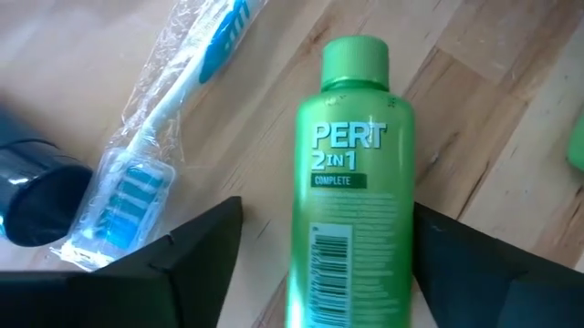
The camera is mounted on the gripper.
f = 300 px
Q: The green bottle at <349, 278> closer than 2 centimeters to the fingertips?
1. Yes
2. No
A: 2
